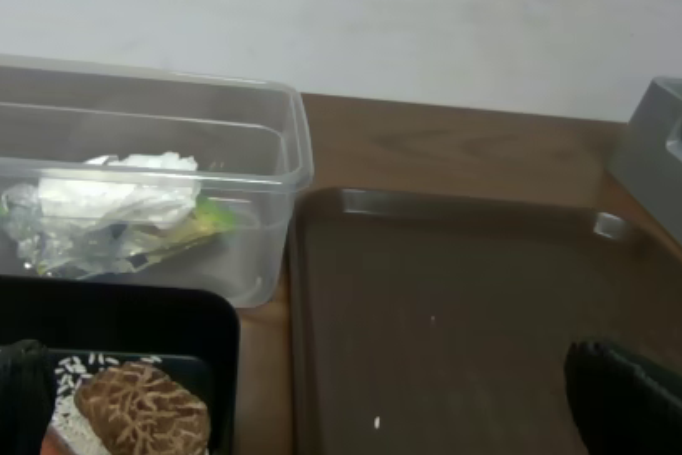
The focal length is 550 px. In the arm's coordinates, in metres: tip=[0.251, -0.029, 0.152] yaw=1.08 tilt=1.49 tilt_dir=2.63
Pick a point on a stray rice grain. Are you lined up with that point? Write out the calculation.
Stray rice grain: at (378, 420)
Where the gripper would land if lowered vertically: below the picture
Offset right in the picture: about 0.061 m
Offset up in the picture: about 0.106 m
Picture right, in the arm's axes = (cos(yaw), sin(yaw)) = (cos(1.08), sin(1.08)) = (0.471, 0.882)
Picture up, in the arm's axes = (-sin(yaw), cos(yaw)) = (-0.882, 0.471)
Move = offset right * picture right + offset up * picture up = 0.061 * (0.471, 0.882) + 0.106 * (-0.882, 0.471) = (-0.065, 0.104) m
Target = tip + move = (0.251, -0.029) + (-0.065, 0.104) = (0.186, 0.075) m
Distance to move = sqrt((-0.065)^2 + 0.104^2) = 0.123 m
Lined up (within 0.02 m)? 0.123 >= 0.02, so no
